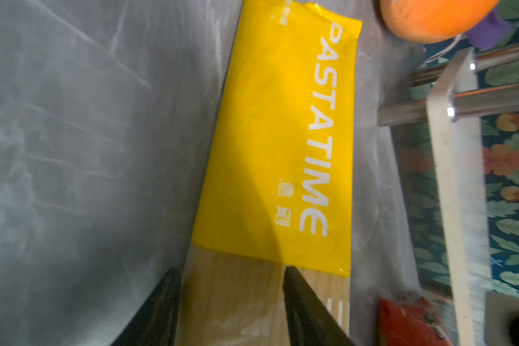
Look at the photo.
If the gripper slid straight sideways into the plush toy, which side of the plush toy, as the camera sees it, would not take the hit, right or left?
Answer:
right
After a horizontal flip (left swapped with right), which half of the image would the plush toy be in, left or right?
Answer:
left
